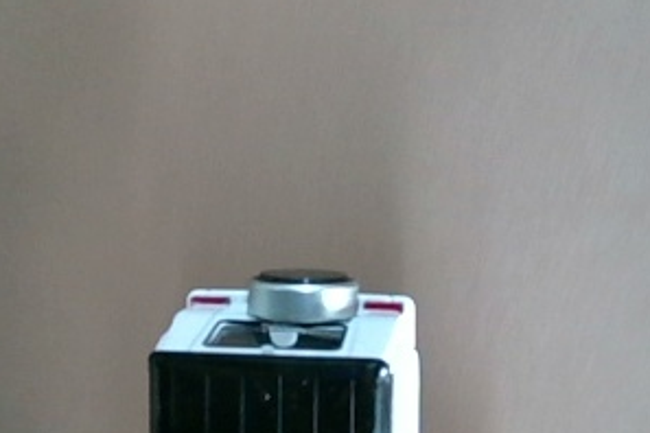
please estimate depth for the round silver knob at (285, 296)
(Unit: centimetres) 16 cm
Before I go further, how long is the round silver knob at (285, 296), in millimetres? 20 mm
